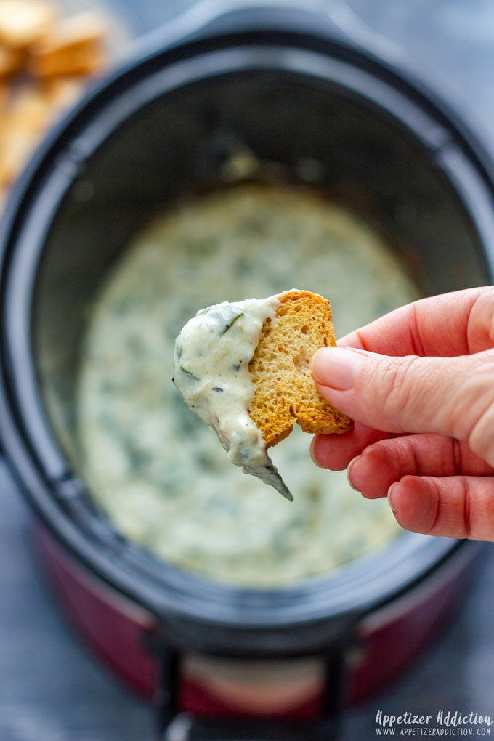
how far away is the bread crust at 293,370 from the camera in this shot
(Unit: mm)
Estimated at 335 mm.
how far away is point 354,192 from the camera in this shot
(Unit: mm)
Estimated at 565 mm.
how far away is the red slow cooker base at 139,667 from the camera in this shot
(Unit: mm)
Estimated at 492 mm.
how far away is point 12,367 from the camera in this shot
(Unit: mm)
Estimated at 436 mm.
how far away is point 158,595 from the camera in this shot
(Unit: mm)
Estimated at 409 mm.
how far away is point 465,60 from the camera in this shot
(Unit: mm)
Estimated at 611 mm.
